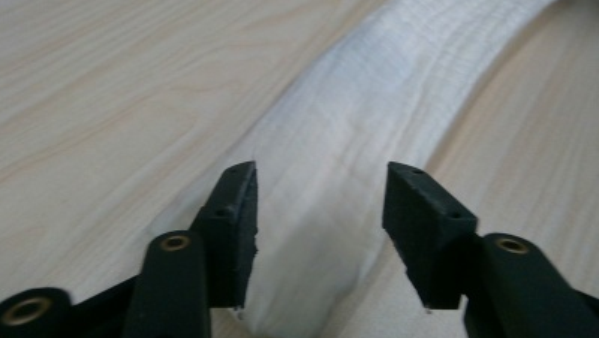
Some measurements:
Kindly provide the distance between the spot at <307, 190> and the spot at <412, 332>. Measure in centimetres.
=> 6.8 centimetres
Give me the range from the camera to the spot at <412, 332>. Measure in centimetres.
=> 12.3 centimetres
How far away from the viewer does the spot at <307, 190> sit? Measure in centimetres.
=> 14.3 centimetres
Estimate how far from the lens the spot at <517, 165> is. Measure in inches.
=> 6.4 inches
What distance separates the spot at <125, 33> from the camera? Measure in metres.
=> 0.169 metres
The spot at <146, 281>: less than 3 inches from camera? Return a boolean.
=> true
